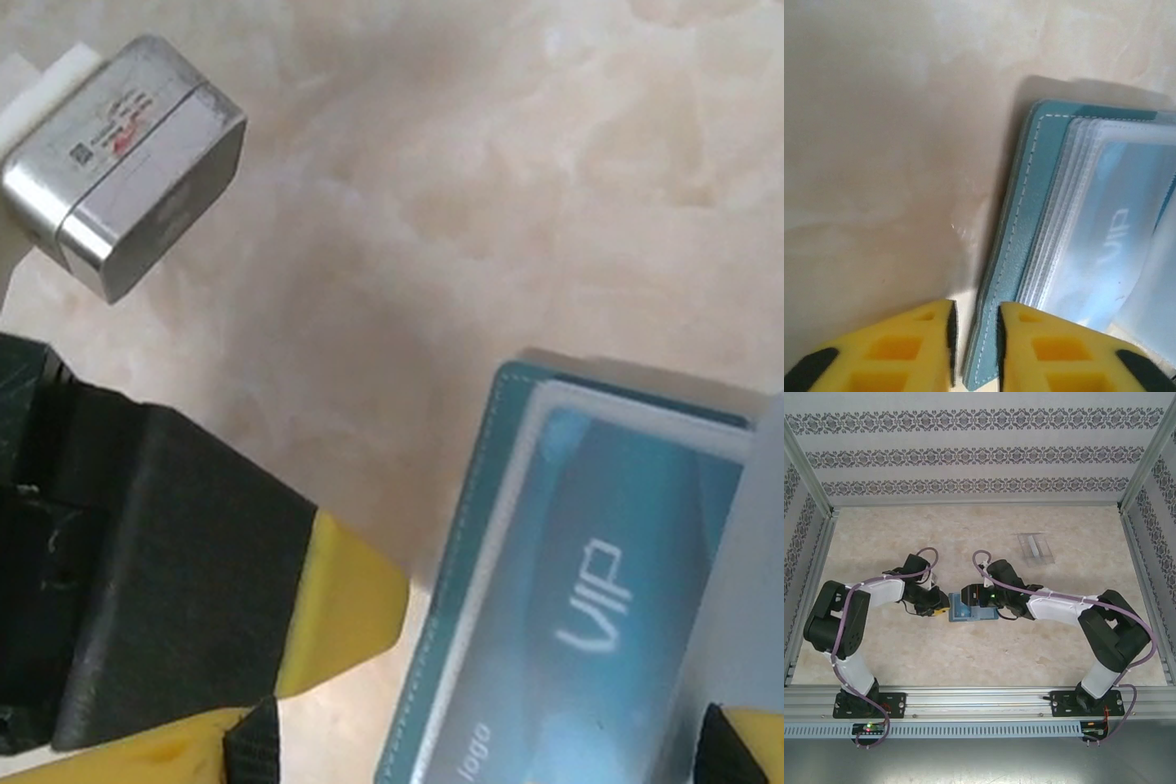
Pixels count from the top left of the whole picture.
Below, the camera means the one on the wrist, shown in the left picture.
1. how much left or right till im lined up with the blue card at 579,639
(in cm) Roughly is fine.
right: 2
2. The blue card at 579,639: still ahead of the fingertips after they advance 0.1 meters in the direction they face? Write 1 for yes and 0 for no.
0
